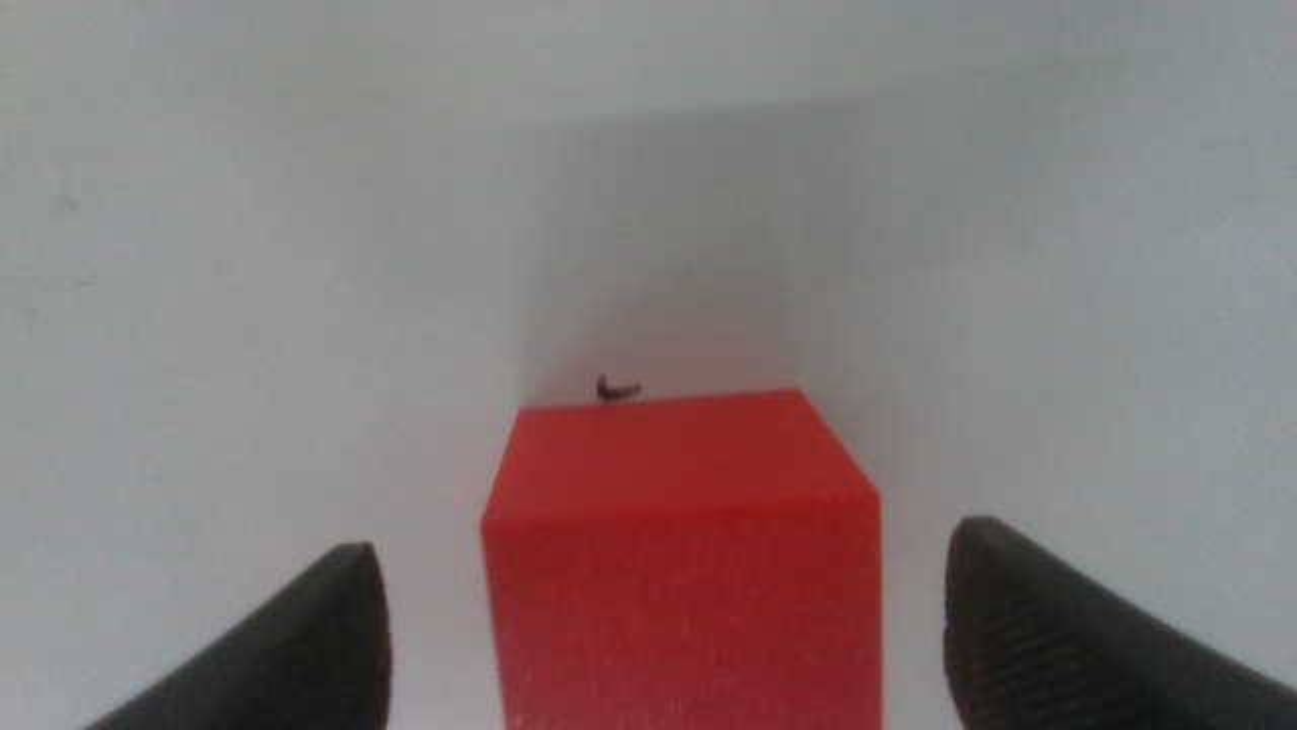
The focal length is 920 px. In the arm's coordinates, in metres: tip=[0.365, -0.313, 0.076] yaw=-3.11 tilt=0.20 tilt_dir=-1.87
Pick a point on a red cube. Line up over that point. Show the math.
Red cube: pixel (681, 558)
Spot straight below the gripper: (687, 590)
Error right in the picture ≈ -0.001 m
Error up in the picture ≈ 0.007 m
Picture right, in the arm's axes = (cos(yaw), sin(yaw)) = (cos(-3.11), sin(-3.11)) = (-1.000, -0.032)
Picture up, in the arm's axes = (-sin(yaw), cos(yaw)) = (0.032, -1.000)
Move = error right × picture right + error up × picture up = -0.001 × (-1.000, -0.032) + 0.007 × (0.032, -1.000) = (0.001, -0.007) m
Goal = tip + move = (0.365, -0.313) + (0.001, -0.007) = (0.366, -0.320) m
Length of the move = √(0.001² + (-0.007)²) = 0.007 m
Lined up before the move (within 0.02 m)? 0.007 < 0.02, so yes
